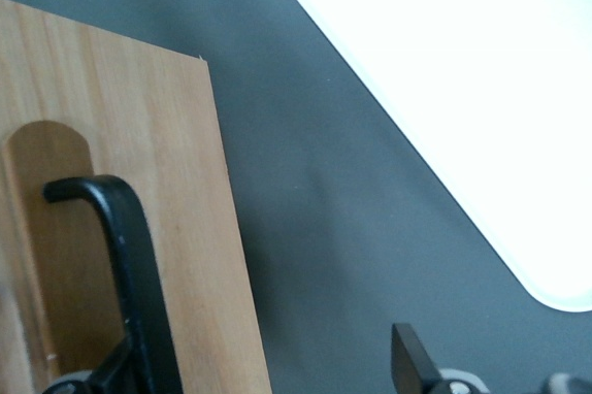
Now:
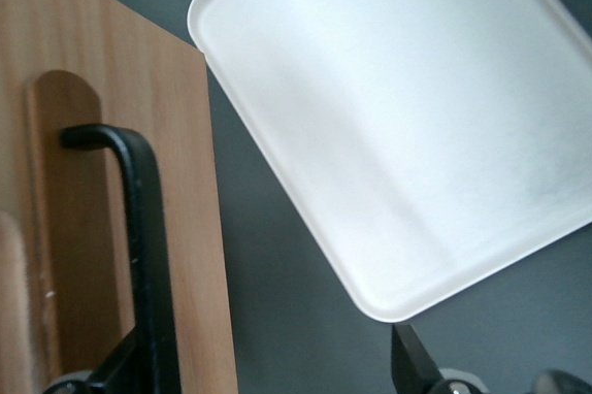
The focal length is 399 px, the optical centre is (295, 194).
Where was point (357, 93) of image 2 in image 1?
[519, 34]
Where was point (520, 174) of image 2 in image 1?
out of view
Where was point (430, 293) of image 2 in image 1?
out of view
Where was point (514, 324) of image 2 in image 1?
out of view
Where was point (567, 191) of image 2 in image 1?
out of view
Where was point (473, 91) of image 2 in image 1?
out of view
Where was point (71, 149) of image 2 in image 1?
moved
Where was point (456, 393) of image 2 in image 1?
on the gripper
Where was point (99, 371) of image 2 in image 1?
on the gripper
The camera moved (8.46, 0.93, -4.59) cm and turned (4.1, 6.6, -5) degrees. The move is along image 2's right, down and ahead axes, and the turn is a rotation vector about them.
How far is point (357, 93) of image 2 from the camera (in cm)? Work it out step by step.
Match in image 1: (519, 34)
Lens distortion: small
With the camera's turn undone = (519, 34) rotated by (-4.1, -6.6, 5) degrees = (468, 91)
Shift in x = 468 - 357 = 111 px
Pixels from centre = 468 - 295 = 173 px
Depth = (focal length × move right - pixels from centre × move ahead) / shift = (399 × 8.46 - 173 × (-4.59)) / 111 = (3375.54 - (-794.07)) / 111 = 4169.61 / 111 = 37.6 cm
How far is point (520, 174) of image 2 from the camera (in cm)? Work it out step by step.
Match in image 1: out of view, so can't triangulate
Estimated depth ≈ 32.5 cm
